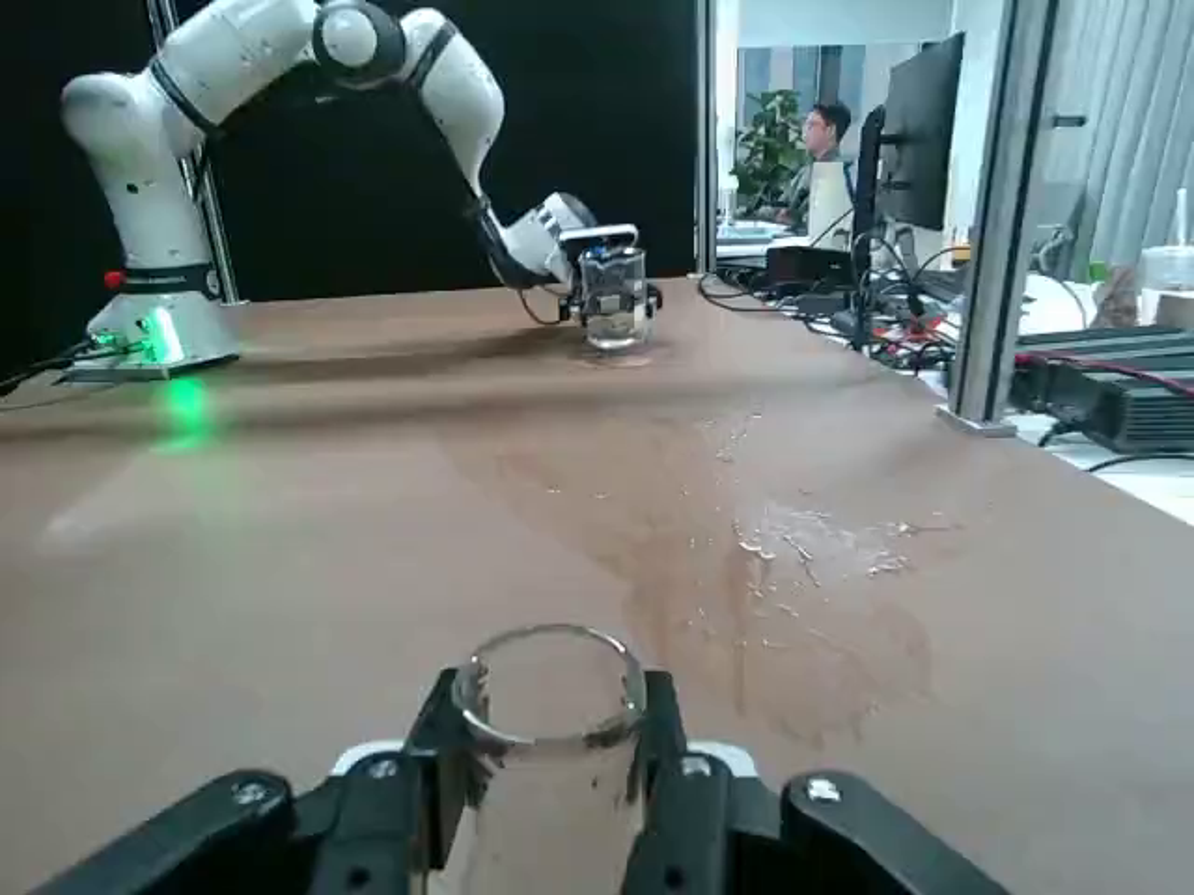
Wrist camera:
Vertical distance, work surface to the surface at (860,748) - 0.0 inches
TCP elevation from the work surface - 5.5 inches
